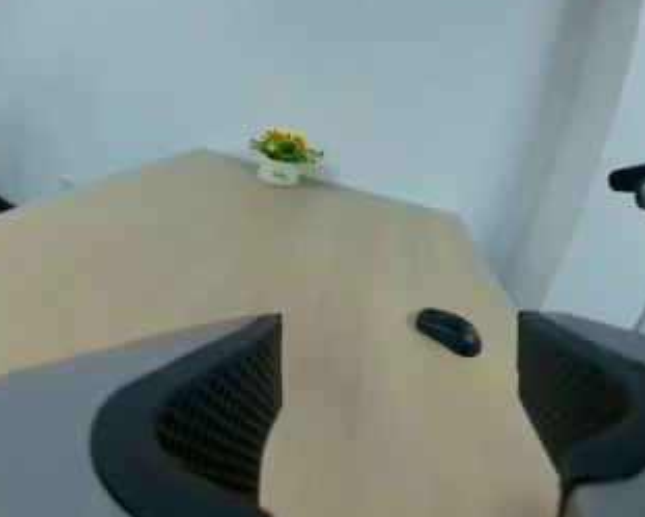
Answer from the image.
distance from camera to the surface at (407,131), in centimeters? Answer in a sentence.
Seen from the camera, the surface at (407,131) lies at a depth of 100cm.

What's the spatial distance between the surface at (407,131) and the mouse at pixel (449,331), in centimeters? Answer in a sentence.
Taking depth into account, the surface at (407,131) and the mouse at pixel (449,331) are 78cm apart.

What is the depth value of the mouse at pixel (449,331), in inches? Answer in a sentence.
The mouse at pixel (449,331) is at a depth of 19in.

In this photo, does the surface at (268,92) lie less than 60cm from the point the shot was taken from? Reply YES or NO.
NO

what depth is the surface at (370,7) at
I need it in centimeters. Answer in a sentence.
The distance from the camera to the surface at (370,7) is 83cm.

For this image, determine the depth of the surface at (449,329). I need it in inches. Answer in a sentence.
The surface at (449,329) appears at a camera distance of 19in.

